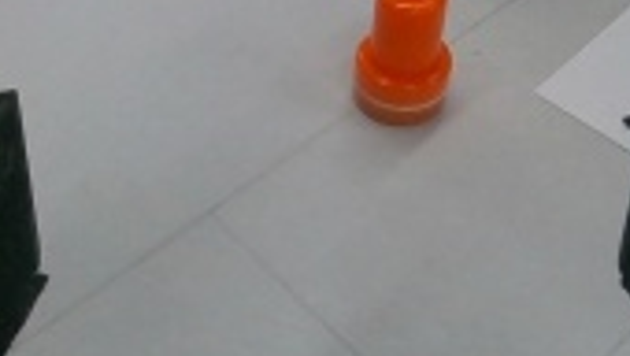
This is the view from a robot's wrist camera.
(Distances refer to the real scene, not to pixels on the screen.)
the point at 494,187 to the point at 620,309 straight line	4 cm.
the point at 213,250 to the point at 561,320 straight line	8 cm.
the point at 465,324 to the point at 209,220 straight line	7 cm.
